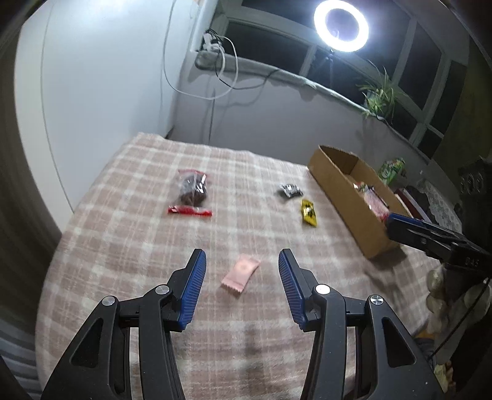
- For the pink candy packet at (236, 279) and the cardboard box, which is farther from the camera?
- The cardboard box.
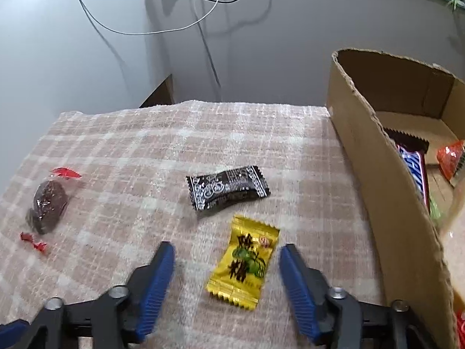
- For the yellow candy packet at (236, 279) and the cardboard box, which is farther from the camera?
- The cardboard box.
